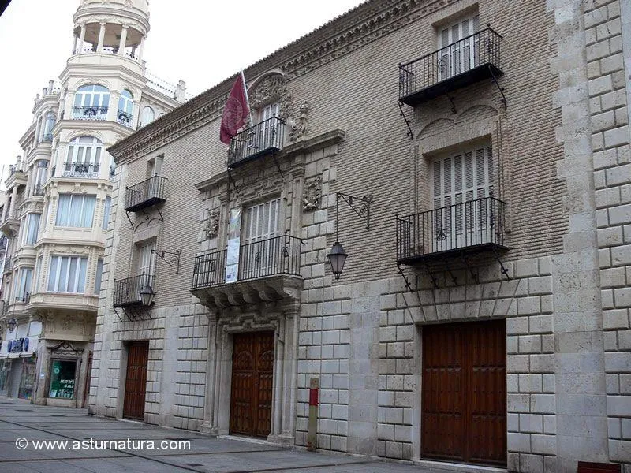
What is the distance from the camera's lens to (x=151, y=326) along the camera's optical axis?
22.0 meters

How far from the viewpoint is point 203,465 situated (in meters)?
11.9

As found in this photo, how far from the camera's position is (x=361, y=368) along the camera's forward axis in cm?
1448

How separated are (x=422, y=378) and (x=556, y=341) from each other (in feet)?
10.6

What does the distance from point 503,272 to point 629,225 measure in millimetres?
2353

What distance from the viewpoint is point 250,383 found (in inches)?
701

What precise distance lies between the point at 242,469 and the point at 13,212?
36780 millimetres

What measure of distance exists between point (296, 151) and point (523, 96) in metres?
6.50

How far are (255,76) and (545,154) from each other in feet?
34.2

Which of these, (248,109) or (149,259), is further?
(149,259)

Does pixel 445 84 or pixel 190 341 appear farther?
pixel 190 341

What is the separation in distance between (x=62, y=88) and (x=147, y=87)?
4.81m

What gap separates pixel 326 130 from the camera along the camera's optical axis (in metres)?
17.0

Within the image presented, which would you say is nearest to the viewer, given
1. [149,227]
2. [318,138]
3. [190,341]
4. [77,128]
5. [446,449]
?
[446,449]

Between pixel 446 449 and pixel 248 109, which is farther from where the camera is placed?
pixel 248 109

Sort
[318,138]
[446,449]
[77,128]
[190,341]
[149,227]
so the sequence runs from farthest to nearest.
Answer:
1. [77,128]
2. [149,227]
3. [190,341]
4. [318,138]
5. [446,449]

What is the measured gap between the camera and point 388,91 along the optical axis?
15602 millimetres

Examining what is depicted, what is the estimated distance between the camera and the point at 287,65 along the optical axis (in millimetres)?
18688

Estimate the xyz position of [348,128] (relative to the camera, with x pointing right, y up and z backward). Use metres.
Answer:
(0.82, 2.72, -16.41)

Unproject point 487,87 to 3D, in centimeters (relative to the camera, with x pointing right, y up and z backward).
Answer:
(348, 302, -1330)

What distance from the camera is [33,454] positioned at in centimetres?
1202

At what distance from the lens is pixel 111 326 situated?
24438 millimetres

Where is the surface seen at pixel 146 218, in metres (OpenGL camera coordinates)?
(-6.14, 0.64, -23.78)
